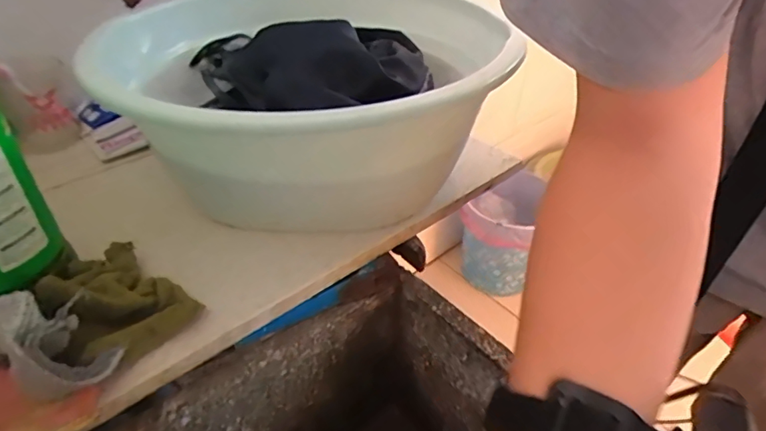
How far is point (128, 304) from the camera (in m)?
0.327
